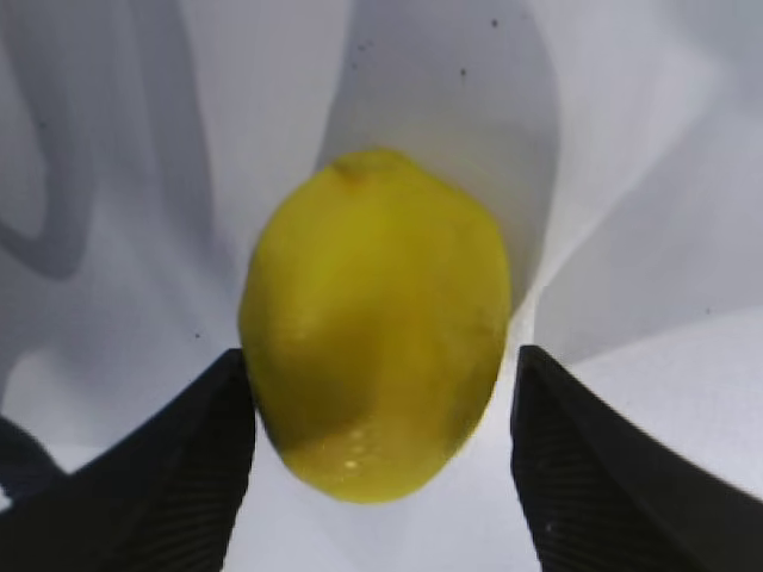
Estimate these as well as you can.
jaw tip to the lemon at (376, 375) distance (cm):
2.0
